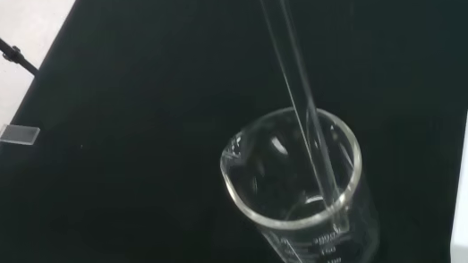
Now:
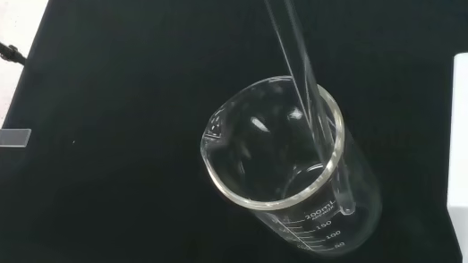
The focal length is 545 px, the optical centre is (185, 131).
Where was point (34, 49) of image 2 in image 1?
[51, 52]
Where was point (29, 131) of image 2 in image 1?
[37, 130]
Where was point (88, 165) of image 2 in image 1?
[93, 170]
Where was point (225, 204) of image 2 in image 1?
[228, 220]
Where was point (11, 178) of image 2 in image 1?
[14, 173]
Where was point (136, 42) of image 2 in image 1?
[154, 58]
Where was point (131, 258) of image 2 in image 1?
out of view
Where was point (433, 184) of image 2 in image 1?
[429, 227]
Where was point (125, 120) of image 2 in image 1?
[136, 131]
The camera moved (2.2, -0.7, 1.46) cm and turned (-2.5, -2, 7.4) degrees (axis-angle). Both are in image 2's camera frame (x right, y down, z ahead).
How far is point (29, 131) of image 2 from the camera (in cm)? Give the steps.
In image 1: (37, 130)
Lens distortion: small
With the camera's turn undone = (37, 130) rotated by (2.5, 2, -7.4) degrees = (57, 124)
Disparity in x = 57 - 29 = 28 px
Pixels from centre = 57 - 185 = -128 px
Depth = (focal length * move right - pixels from centre * move ahead) / disparity = (545 * 2.2 - (-128) * 1.46) / 28 = (1199 - (-186.88)) / 28 = 1385.88 / 28 = 49.5 cm
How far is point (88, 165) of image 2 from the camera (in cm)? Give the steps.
In image 1: (93, 170)
Lens distortion: small
With the camera's turn undone = (93, 170) rotated by (2.5, 2, -7.4) degrees = (117, 156)
Disparity in x = 117 - 88 = 29 px
Pixels from centre = 117 - 185 = -68 px
Depth = (focal length * move right - pixels from centre * move ahead) / disparity = (545 * 2.2 - (-68) * 1.46) / 29 = (1199 - (-99.28)) / 29 = 1298.28 / 29 = 44.8 cm
